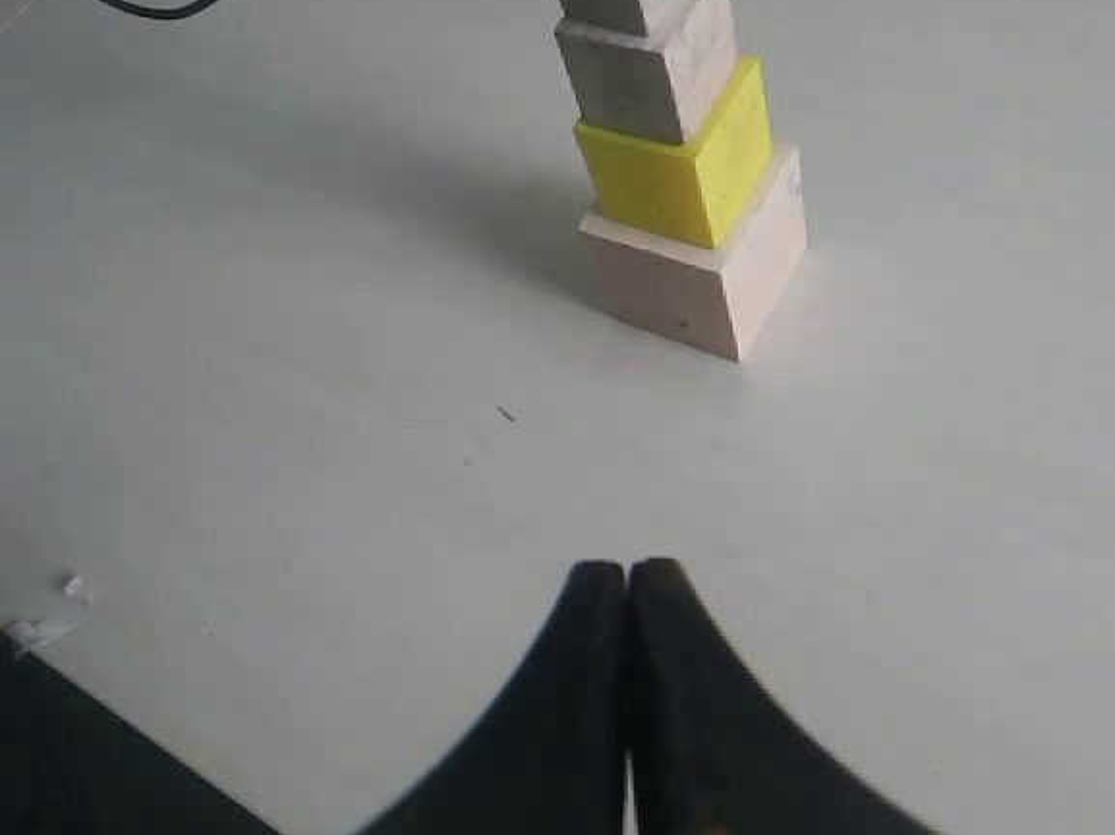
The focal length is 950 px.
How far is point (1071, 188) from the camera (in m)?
0.50
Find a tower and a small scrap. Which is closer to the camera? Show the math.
Tower: pixel (696, 269), depth ~ 43.2 cm
Small scrap: pixel (49, 617), depth ~ 50.7 cm
Depths: 43.2 < 50.7
Closer: tower
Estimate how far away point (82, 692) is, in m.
0.48
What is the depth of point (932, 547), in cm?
42.1
